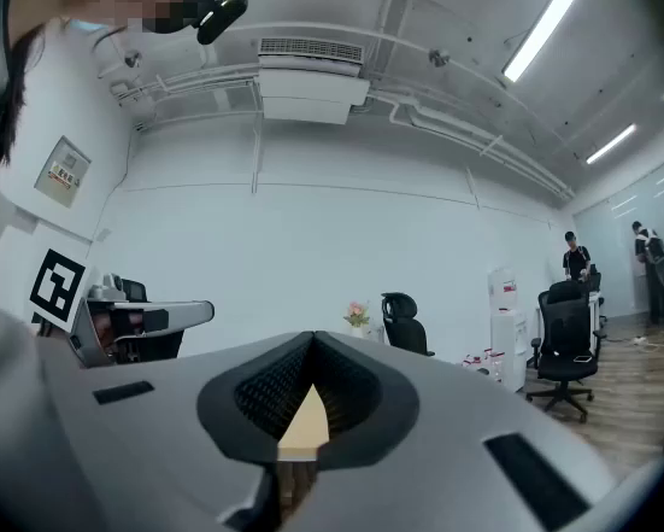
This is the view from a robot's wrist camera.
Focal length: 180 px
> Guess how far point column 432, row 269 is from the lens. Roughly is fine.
It's 1.61 m away.
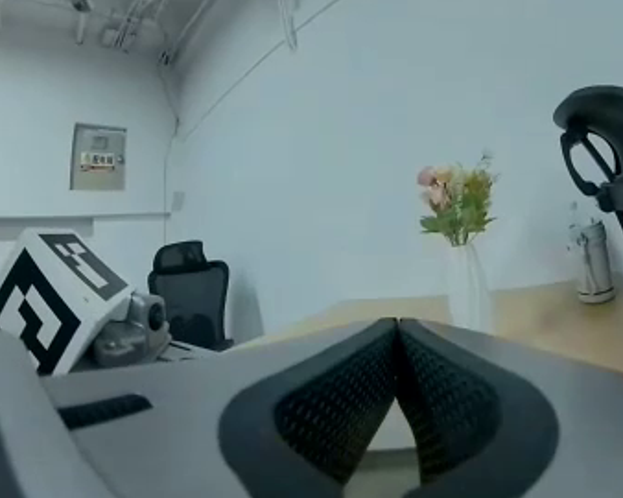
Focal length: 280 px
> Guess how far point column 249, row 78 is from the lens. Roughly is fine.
It's 1.57 m away.
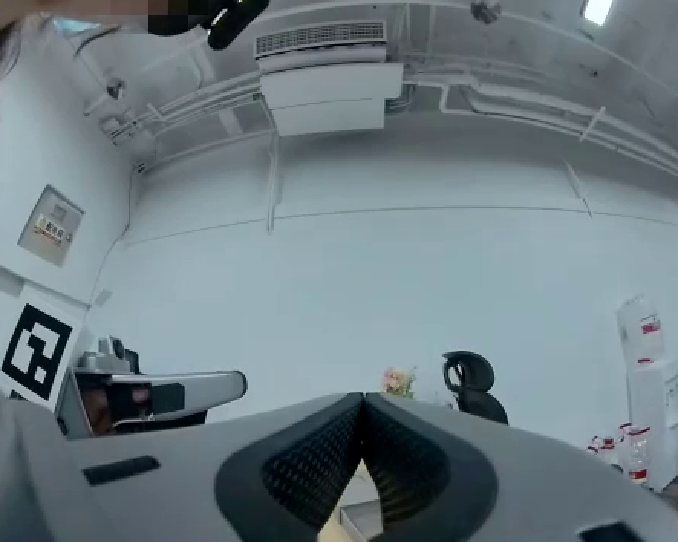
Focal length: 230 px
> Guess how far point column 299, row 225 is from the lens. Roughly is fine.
It's 1.60 m away.
